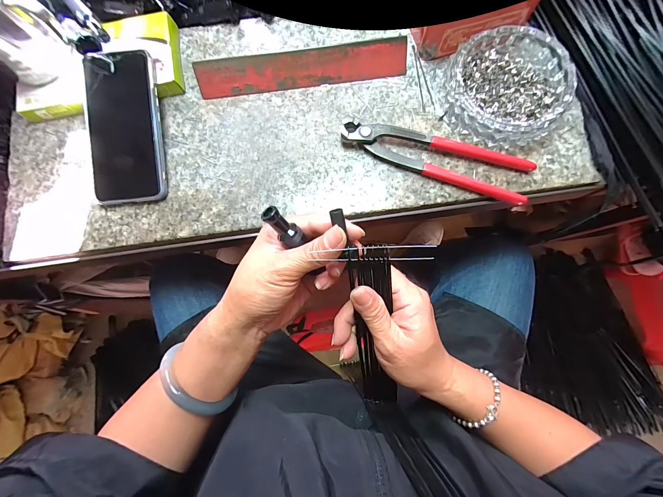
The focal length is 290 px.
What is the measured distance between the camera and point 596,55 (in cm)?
29.8

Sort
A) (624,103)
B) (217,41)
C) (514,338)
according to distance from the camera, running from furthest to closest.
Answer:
1. (514,338)
2. (217,41)
3. (624,103)

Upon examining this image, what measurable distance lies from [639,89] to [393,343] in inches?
13.85

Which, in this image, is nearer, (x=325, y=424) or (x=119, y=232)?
(x=325, y=424)

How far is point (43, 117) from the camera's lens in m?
0.326

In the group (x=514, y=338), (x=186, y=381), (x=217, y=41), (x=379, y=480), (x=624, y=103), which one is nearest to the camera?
(x=379, y=480)

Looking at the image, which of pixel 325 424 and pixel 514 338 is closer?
pixel 325 424

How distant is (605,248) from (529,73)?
1085 mm

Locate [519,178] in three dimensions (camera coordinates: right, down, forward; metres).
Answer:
(0.197, -0.073, 0.301)

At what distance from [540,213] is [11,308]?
1712mm

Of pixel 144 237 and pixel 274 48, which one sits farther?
pixel 274 48

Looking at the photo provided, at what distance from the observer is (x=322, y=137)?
316 mm

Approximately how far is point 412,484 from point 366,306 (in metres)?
0.125

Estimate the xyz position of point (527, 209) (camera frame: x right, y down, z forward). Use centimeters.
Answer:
(64.5, -13.0, 94.5)

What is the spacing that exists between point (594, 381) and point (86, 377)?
5.827ft

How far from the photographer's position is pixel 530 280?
426mm

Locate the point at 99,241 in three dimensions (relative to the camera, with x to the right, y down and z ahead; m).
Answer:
(-0.246, -0.008, 0.306)

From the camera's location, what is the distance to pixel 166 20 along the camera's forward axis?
323mm

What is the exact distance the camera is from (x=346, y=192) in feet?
0.999

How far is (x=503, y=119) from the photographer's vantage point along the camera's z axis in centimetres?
29.2

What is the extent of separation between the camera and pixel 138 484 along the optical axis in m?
0.220

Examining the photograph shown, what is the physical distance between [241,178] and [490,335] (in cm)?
38.7

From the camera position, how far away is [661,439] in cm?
93.8
